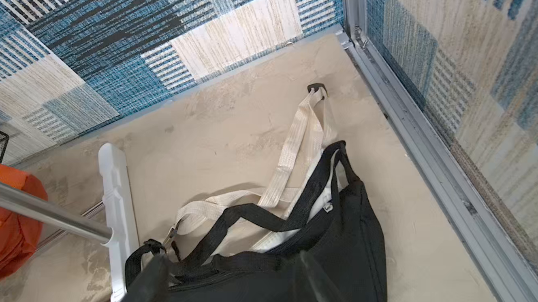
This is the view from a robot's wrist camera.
If the gripper moved sideways into the cream strap at (201, 210), which side of the gripper, right or left, would trail behind the contact, as the camera sees it? Answer in JSON.
Answer: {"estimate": "right"}
Would the cream strap at (201, 210) survive a crop that discards everything to the left of the gripper? Answer in JSON.
Answer: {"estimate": "no"}
